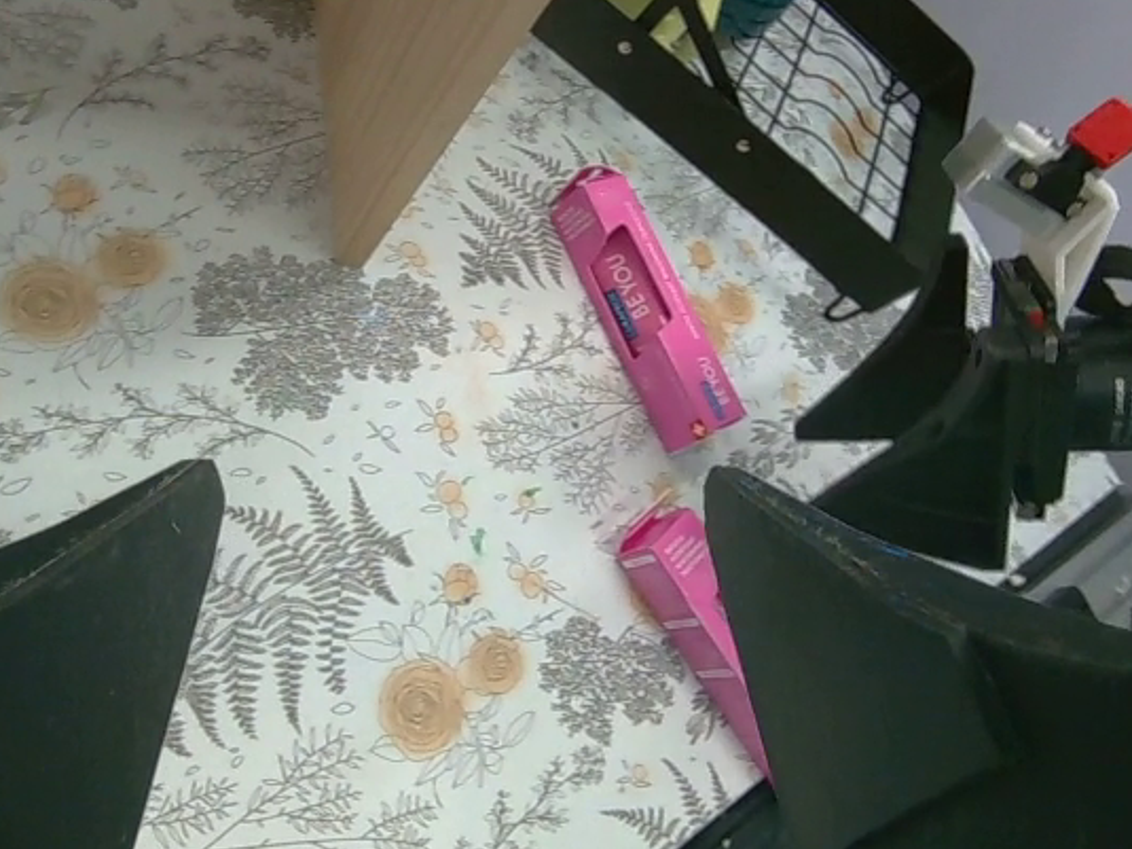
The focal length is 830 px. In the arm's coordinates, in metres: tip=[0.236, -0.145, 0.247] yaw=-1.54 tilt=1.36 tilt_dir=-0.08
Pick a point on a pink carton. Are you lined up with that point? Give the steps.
Pink carton: at (656, 333)
Going straight down, the gripper lands at: (210, 649)
Gap right in the picture: about 0.207 m
Gap up in the picture: about 0.175 m
Picture right, in the arm's axes = (cos(yaw), sin(yaw)) = (cos(-1.54), sin(-1.54)) = (0.031, -1.000)
Picture up, in the arm's axes = (-sin(yaw), cos(yaw)) = (1.000, 0.031)
Move = gap right * picture right + gap up * picture up = 0.207 * (0.031, -1.000) + 0.175 * (1.000, 0.031) = (0.181, -0.202) m
Goal = tip + move = (0.236, -0.145) + (0.181, -0.202) = (0.417, -0.347) m
Length of the move = sqrt(0.181^2 + (-0.202)^2) = 0.271 m
Lined up (within 0.02 m)? 0.271 >= 0.02, so no
